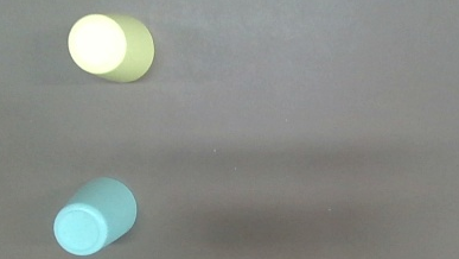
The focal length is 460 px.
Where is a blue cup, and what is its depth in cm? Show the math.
Position in the image: (97, 215)
Edge pixels: (64, 248), (126, 186)
Apparent span = sqrt((126 - 64)**2 + (248 - 186)**2) = 88 px
Real span ~ 9.8 cm
Distance from the camera = focal length * real span / apparent span = 460 * 9.8 / 88 = 51.2 cm
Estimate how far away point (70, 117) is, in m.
0.535
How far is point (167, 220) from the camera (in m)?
0.554
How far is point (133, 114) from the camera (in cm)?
53.4
